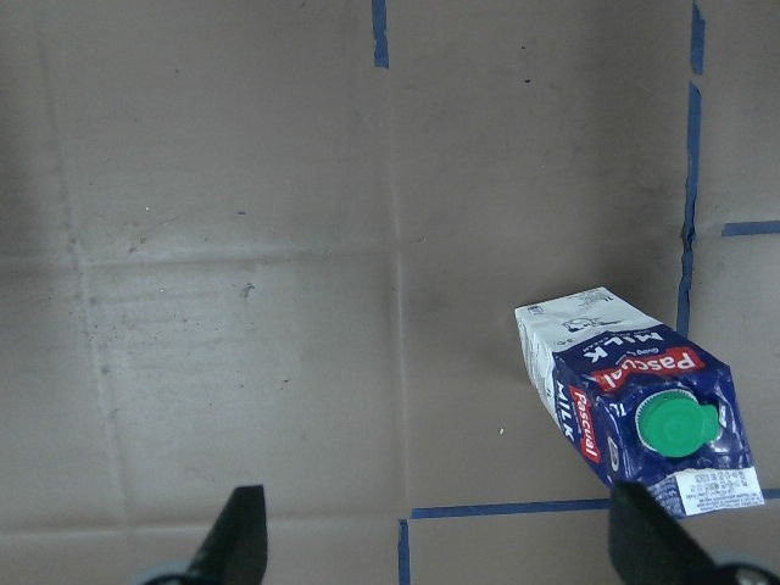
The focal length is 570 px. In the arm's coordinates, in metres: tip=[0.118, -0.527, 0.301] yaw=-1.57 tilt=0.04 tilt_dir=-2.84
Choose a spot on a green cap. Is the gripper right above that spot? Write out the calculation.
Green cap: at (675, 425)
Spot straight below the gripper: (404, 309)
Offset right in the picture ≈ 0.127 m
Offset up in the picture ≈ -0.028 m
Picture right, in the arm's axes = (cos(yaw), sin(yaw)) = (cos(-1.57), sin(-1.57)) = (0.001, -1.000)
Picture up, in the arm's axes = (-sin(yaw), cos(yaw)) = (1.000, 0.001)
Move = offset right × picture right + offset up × picture up = 0.127 × (0.001, -1.000) + (-0.028) × (1.000, 0.001) = (-0.028, -0.127) m
Target = tip + move = (0.118, -0.527) + (-0.028, -0.127) = (0.090, -0.654) m
Length of the move = √((-0.028)² + (-0.127)²) = 0.130 m
Lined up (within 0.02 m)? 0.130 ≥ 0.02, so no
